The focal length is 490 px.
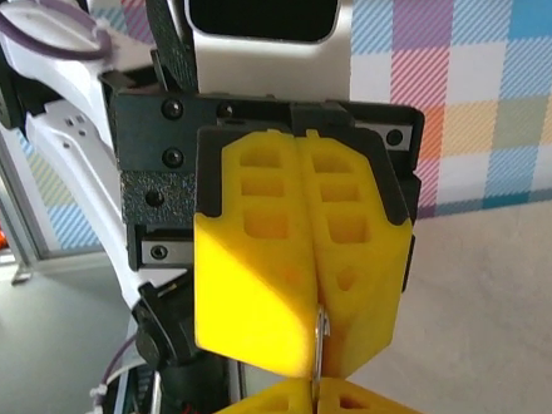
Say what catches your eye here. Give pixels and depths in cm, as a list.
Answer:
- keys (320,331): 9.1 cm

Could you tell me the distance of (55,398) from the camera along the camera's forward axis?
1.737ft

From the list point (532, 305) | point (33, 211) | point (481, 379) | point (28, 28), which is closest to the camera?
point (28, 28)

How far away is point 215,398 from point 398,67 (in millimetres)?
502

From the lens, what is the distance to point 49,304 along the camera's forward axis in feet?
2.197

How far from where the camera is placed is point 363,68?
0.695 m

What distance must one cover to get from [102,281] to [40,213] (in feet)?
0.474

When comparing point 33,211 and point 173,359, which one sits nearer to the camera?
point 173,359

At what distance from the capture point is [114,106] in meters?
0.147

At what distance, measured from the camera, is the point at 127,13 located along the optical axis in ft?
2.075

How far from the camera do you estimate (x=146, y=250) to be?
0.173m

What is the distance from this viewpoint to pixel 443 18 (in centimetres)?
67.3

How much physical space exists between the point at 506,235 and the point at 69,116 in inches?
23.50

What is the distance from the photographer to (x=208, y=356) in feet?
1.525

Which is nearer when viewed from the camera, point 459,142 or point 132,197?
point 132,197

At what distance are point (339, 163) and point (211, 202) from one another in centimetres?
3.7

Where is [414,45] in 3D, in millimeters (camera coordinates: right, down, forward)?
(195, -227, 688)

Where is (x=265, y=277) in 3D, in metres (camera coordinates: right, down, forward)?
(-0.002, 0.014, 0.096)
